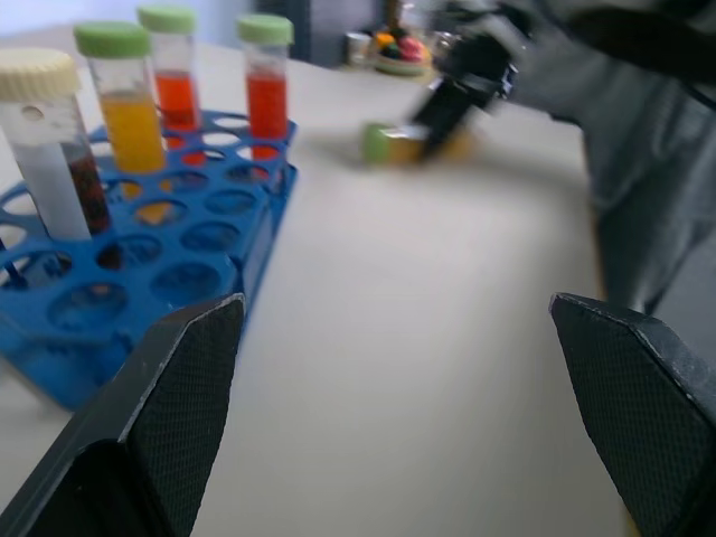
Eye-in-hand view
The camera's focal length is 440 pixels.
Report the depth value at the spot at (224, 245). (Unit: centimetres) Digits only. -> 22.4
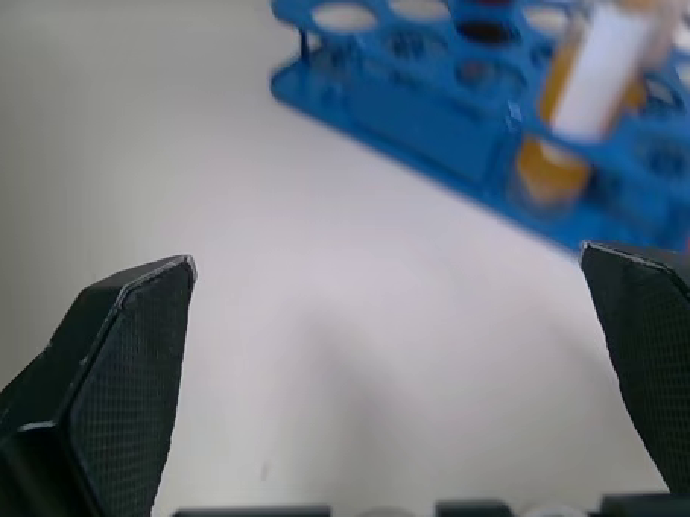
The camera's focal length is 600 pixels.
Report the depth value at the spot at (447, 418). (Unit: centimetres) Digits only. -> 17.9
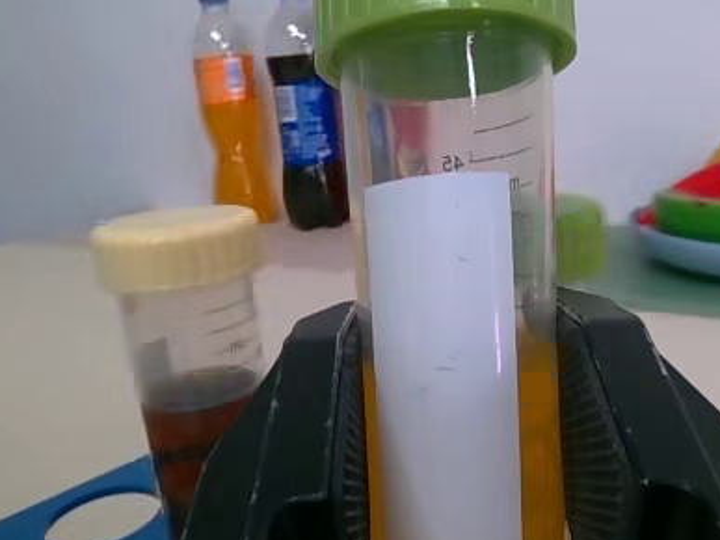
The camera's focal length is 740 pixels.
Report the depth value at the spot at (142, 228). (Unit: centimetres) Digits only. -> 14.4
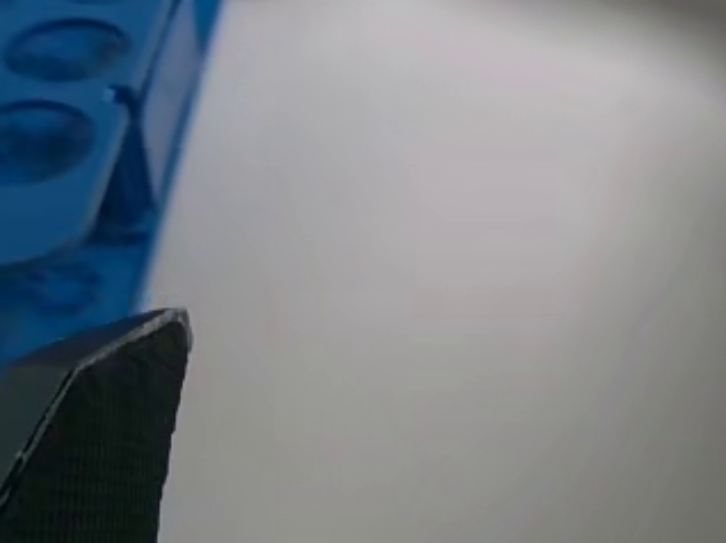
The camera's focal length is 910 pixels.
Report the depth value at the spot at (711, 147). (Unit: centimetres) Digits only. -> 27.4
